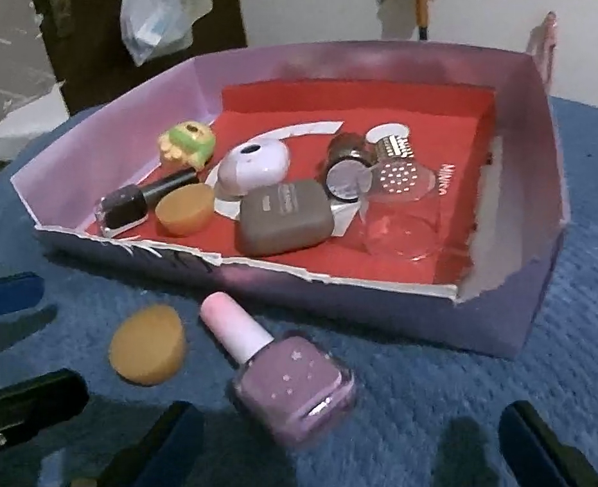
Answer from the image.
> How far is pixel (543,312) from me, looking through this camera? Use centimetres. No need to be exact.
15 centimetres
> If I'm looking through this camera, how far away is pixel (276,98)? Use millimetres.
347 millimetres
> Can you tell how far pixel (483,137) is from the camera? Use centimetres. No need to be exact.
26 centimetres
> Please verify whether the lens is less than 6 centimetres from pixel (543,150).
no
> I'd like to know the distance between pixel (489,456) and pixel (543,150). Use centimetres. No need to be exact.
13 centimetres
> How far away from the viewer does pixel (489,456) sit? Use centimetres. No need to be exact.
11 centimetres
